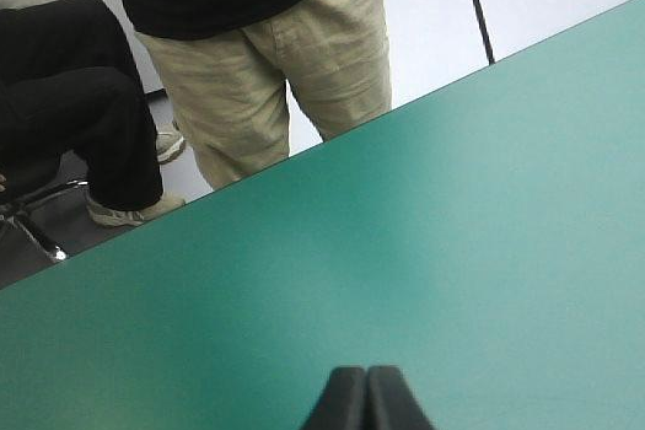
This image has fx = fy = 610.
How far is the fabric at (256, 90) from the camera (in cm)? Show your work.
Actual span ~ 35.7 cm
Edge pixels: (175, 112), (387, 55)
Span in pixels = sqrt((387 - 175)**2 + (112 - 55)**2) = 220 px
Distance from the camera = focal length * actual span / span in pixels = 610 * 35.7 / 220 = 99.0 cm
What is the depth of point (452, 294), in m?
0.565
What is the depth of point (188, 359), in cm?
57.8
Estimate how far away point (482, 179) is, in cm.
63.5
